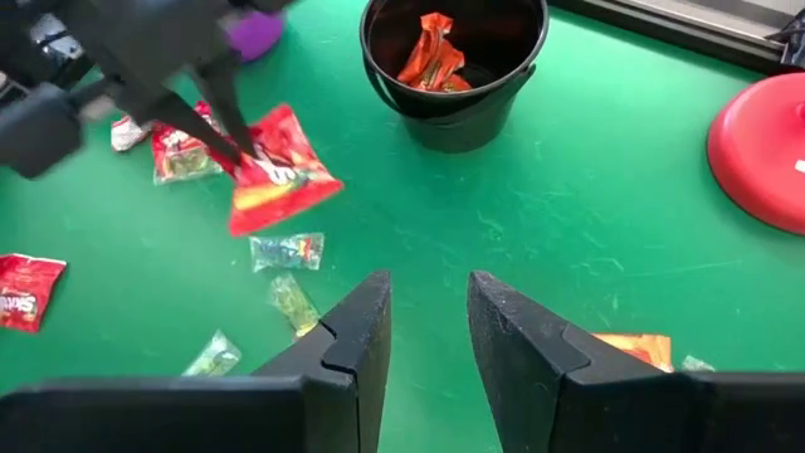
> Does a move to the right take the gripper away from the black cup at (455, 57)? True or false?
false
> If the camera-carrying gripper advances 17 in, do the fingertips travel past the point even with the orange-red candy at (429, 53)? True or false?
true
